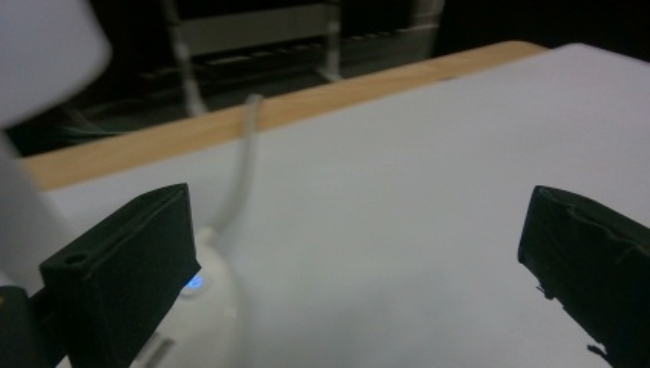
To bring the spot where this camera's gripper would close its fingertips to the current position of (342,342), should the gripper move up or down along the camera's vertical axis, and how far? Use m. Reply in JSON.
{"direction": "down", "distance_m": 0.075}

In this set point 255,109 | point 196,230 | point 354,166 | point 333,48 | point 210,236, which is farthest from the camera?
point 333,48

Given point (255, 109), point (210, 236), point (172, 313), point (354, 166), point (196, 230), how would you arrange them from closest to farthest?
point (172, 313) < point (210, 236) < point (196, 230) < point (354, 166) < point (255, 109)

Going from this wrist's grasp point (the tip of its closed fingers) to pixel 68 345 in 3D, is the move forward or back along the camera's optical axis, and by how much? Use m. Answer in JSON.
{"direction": "back", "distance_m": 0.055}

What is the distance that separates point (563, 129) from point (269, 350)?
1.141 ft

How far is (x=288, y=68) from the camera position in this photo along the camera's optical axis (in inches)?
75.17

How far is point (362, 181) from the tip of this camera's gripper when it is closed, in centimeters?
15.9

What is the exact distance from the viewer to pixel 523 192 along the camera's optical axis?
0.865ft

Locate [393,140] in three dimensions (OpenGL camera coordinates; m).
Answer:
(0.064, 0.042, -0.316)

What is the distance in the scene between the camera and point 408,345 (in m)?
0.172

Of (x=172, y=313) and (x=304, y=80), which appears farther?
(x=304, y=80)

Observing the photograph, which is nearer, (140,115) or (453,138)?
(453,138)

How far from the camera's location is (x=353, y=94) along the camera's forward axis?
16.72 inches

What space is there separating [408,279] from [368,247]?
3.3 centimetres

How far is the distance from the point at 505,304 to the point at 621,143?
0.247 m

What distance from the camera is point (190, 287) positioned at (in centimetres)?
16.2

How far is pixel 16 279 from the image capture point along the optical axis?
105 millimetres

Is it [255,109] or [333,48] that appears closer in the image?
[255,109]

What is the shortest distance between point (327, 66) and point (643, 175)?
1709mm

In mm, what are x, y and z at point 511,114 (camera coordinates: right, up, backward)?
(201, 76, -358)

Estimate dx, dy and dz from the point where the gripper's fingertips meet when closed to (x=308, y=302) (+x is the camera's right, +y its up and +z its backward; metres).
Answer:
(-0.019, -0.060, -0.076)

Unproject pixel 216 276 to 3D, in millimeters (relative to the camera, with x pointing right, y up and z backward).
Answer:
(-55, -47, -168)

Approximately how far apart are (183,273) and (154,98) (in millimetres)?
1772

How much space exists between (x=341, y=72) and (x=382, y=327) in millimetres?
1868

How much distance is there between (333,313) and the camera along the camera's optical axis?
0.185 m

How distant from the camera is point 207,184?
0.263 metres

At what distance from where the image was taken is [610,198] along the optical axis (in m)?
0.259
